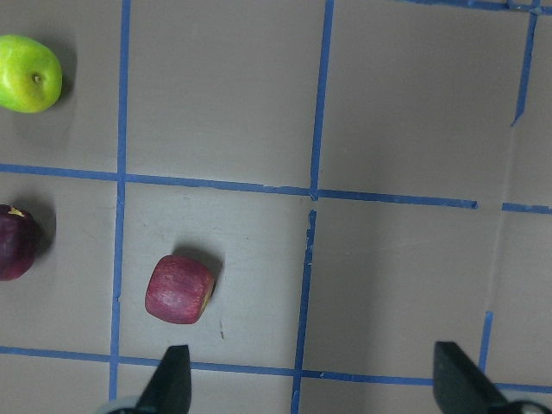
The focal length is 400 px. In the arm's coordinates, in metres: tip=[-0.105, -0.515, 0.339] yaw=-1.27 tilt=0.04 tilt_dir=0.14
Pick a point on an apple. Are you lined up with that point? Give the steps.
Apple: pixel (29, 66)
Spot straight below the gripper: (288, 232)
Error right in the picture ≈ -0.276 m
Error up in the picture ≈ 0.196 m
Picture right, in the arm's axes = (cos(yaw), sin(yaw)) = (cos(-1.27), sin(-1.27)) = (0.296, -0.955)
Picture up, in the arm's axes = (-sin(yaw), cos(yaw)) = (0.955, 0.296)
Move = error right × picture right + error up × picture up = -0.276 × (0.296, -0.955) + 0.196 × (0.955, 0.296) = (0.105, 0.322) m
New position = tip + move = (-0.105, -0.515) + (0.105, 0.322) = (0.000, -0.193) m
Distance to move = √(0.105² + 0.322²) = 0.339 m
Lined up (within 0.02 m)? 0.339 ≥ 0.02, so no
